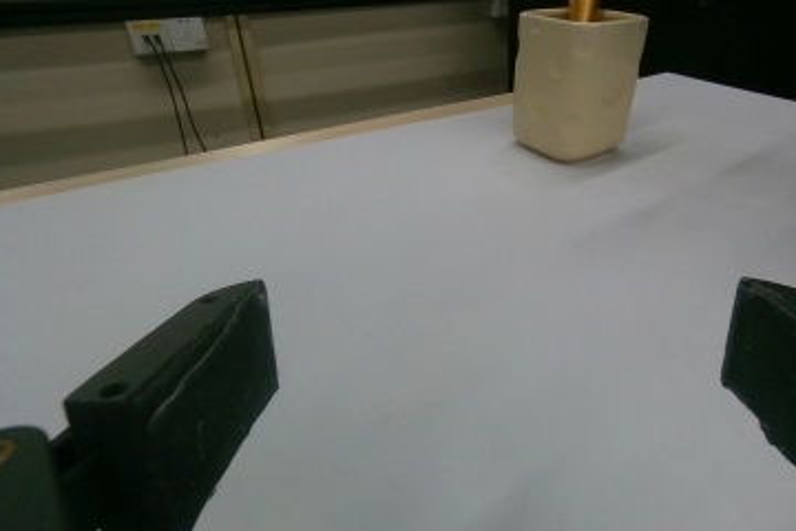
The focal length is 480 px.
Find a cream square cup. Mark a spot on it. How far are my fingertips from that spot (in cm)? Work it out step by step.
Where the fingertips would meet: pixel (492, 297), depth: about 11.4 cm
Cream square cup: pixel (580, 56), depth: about 35.3 cm
Forward = object depth - fingertip depth = 35.3 - 11.4 = 23.9 cm
Right of the fingertips: about 8.5 cm
Down from the fingertips: about -16.2 cm
Total distance = sqrt(forward^2 + right^2 + down^2) = sqrt(23.9^2 + 8.5^2 + (-16.2)^2) = 30.1 cm
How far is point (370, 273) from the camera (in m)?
0.27
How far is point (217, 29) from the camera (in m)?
1.28
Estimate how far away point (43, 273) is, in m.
0.27
